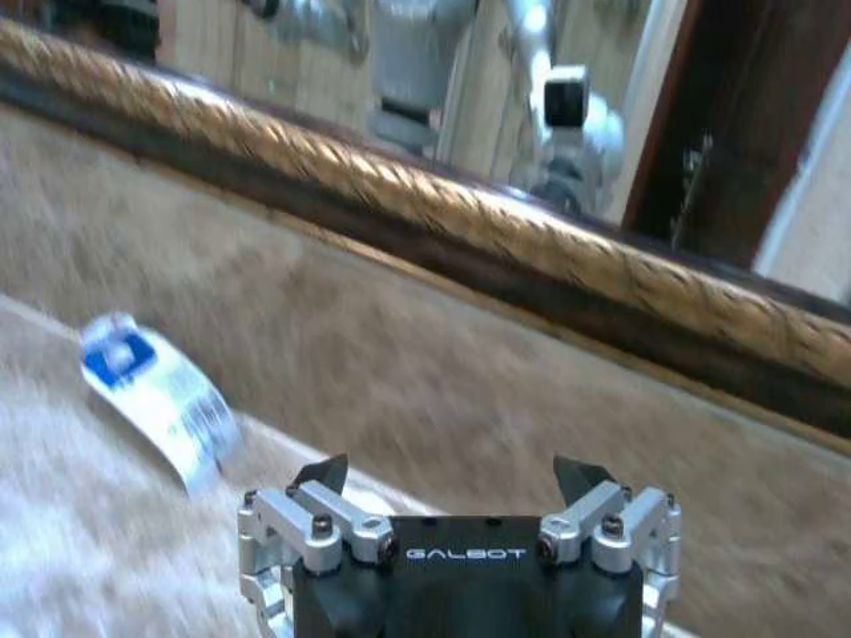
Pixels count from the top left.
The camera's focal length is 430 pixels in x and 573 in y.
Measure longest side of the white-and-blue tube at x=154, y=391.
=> 5.2 in
